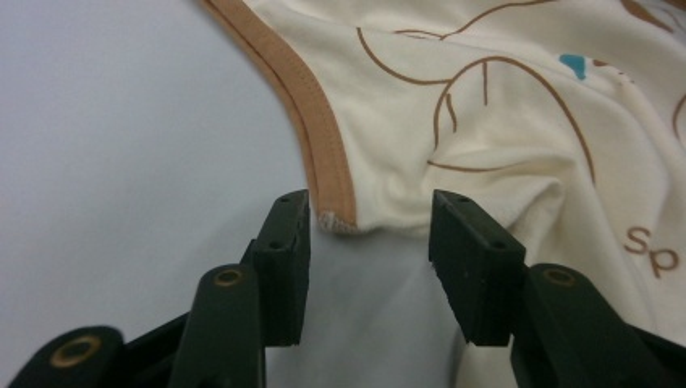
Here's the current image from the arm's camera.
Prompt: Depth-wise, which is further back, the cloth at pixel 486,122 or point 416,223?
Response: the cloth at pixel 486,122

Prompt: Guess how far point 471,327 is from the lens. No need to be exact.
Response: 75mm

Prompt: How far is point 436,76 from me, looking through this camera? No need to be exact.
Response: 151mm

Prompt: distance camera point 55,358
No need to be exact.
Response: 54mm

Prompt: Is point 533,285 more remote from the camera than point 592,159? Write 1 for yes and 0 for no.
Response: 0

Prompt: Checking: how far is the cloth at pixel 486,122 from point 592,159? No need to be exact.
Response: 42mm

